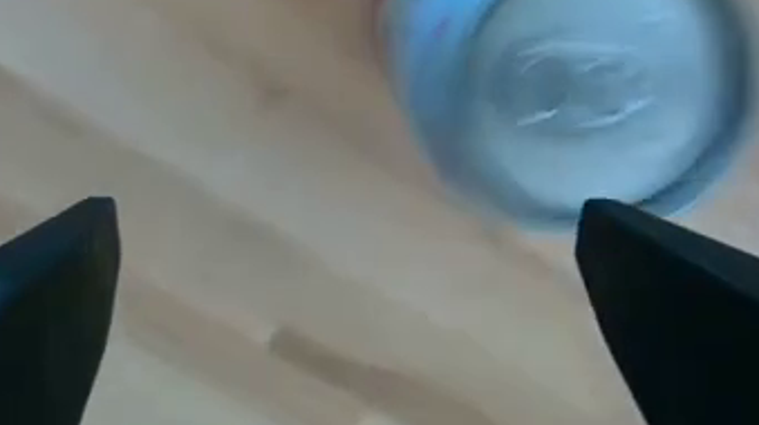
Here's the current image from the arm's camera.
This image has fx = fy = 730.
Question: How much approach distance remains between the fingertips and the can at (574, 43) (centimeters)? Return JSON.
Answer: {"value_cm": 2.7}

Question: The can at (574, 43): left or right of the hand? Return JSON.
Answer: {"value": "right"}

